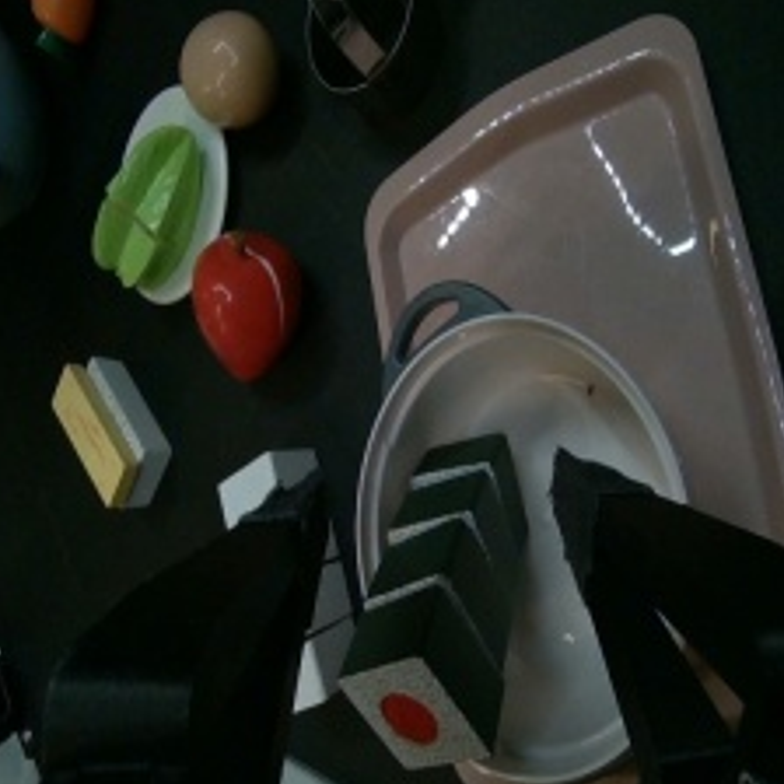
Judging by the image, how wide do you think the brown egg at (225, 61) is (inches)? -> 2.1 in
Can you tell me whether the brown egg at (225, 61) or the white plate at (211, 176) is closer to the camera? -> the brown egg
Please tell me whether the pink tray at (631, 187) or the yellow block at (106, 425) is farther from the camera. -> the yellow block
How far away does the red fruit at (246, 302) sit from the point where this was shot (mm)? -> 270 mm
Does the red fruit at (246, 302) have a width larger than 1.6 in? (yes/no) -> yes
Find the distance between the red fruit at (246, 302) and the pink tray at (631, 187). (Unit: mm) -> 180 mm
